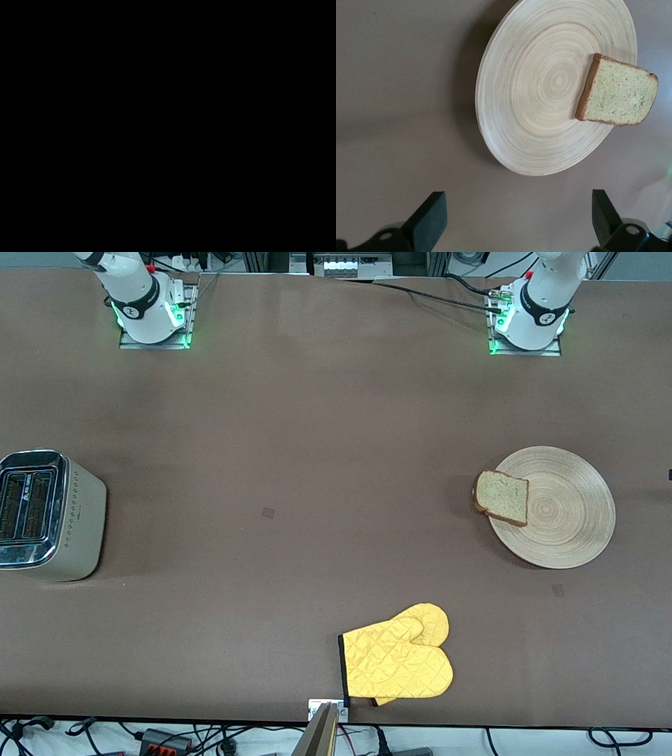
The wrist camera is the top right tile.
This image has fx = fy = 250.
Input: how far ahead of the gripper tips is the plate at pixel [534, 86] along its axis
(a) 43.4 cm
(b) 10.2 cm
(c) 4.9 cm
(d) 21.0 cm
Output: (d) 21.0 cm
